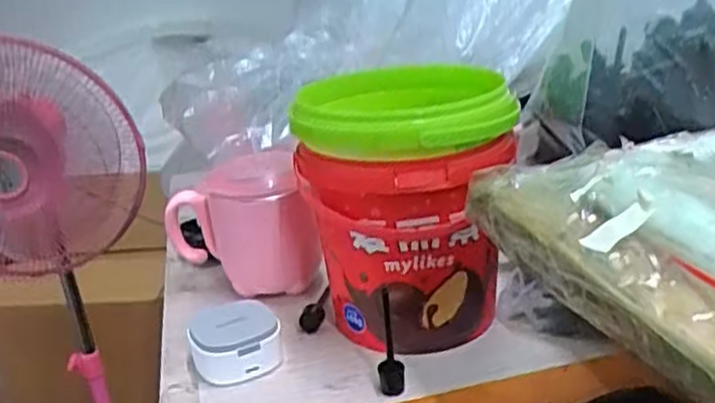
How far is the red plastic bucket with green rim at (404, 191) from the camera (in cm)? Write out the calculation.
Opposite edges: (404, 65), (404, 354)
Real size ≈ 18.1 cm
Apparent size = 354 - 65 = 289 px
Focal length ≈ 740 px
Depth = focal length · real size / apparent size = 740 · 18.1 / 289 = 46.3 cm
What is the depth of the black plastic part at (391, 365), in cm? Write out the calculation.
Opposite edges: (382, 289), (398, 395)
Real size ≈ 6.0 cm
Apparent size = √((398 - 382)² + (395 - 289)²) = 107 px
Depth = focal length · real size / apparent size = 740 · 6.0 / 107 = 41.5 cm
